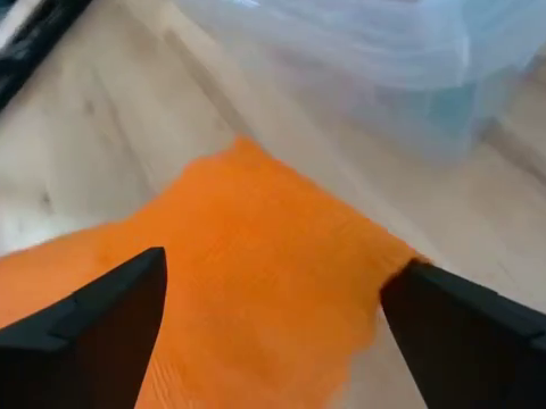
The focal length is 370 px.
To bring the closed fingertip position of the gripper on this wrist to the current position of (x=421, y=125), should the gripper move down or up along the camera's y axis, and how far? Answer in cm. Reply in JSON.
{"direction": "up", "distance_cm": 6.9}

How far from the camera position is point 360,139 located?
0.266m

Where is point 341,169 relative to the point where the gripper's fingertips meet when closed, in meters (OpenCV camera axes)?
(0.046, -0.043, 0.156)

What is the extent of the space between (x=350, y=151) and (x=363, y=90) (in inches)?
1.81

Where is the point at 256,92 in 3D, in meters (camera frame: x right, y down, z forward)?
(-0.015, -0.096, 0.316)

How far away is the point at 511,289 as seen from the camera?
0.208 metres

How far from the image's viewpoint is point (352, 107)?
27.3 centimetres

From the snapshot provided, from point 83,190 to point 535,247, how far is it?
0.388 meters

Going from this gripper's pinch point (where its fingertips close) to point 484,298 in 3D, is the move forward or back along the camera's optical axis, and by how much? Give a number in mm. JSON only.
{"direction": "back", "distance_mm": 34}

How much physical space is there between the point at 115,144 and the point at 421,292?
363mm

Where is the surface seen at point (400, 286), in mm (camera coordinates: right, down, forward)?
(33, 22, 99)

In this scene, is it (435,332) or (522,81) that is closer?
(435,332)

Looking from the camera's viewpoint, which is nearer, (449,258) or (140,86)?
(449,258)

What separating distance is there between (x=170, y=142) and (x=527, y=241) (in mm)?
283

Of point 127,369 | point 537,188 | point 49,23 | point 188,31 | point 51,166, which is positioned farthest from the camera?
point 49,23

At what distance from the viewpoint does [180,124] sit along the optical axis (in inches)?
13.58

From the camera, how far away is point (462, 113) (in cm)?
24.0

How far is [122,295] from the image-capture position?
0.229 feet

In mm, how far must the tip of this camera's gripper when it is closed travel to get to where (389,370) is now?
152

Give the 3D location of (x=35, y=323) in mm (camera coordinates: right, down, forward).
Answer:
(-40, 20, 58)

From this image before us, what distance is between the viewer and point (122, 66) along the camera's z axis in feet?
1.339

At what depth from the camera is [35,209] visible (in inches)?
16.20

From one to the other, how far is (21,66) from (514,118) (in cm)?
57.3

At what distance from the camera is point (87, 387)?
0.188 ft

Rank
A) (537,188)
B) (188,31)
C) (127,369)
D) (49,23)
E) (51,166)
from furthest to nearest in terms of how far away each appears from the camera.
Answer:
(49,23)
(51,166)
(188,31)
(537,188)
(127,369)

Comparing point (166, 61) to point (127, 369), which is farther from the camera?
point (166, 61)

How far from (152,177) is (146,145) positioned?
38mm
